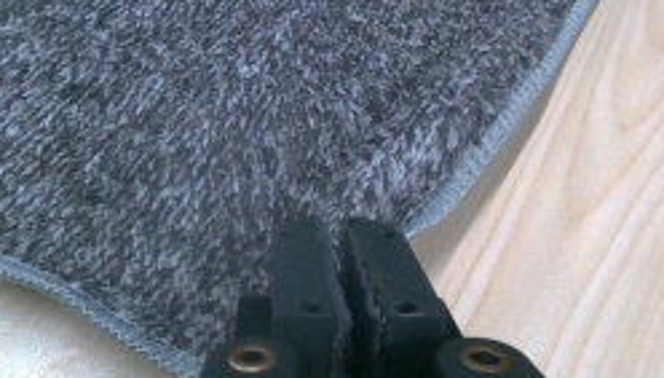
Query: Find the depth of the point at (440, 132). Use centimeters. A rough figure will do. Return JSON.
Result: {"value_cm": 15}
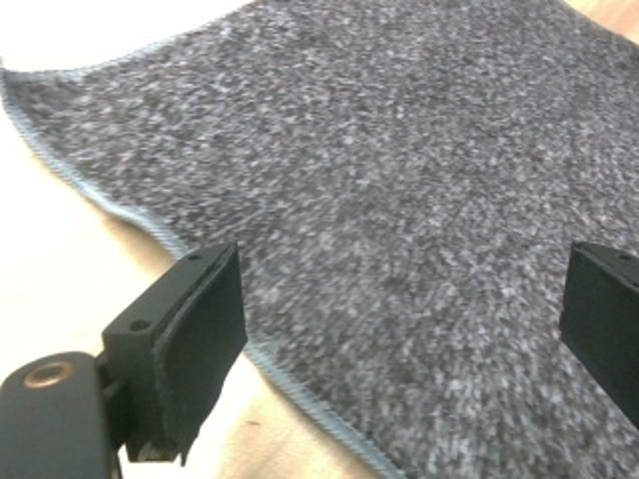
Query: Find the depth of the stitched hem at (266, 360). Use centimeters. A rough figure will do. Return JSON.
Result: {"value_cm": 13}
